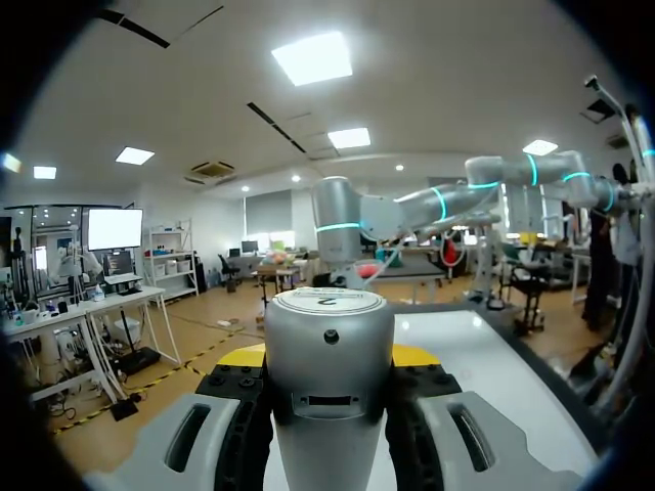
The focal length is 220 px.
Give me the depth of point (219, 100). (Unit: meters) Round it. ~1.64m
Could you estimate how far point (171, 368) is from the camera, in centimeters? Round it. ~136cm
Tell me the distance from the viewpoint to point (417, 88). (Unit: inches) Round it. ~68in
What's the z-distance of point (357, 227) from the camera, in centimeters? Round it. ~47cm
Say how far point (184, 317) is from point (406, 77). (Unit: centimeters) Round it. ~429cm
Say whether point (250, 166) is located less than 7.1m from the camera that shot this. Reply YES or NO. YES
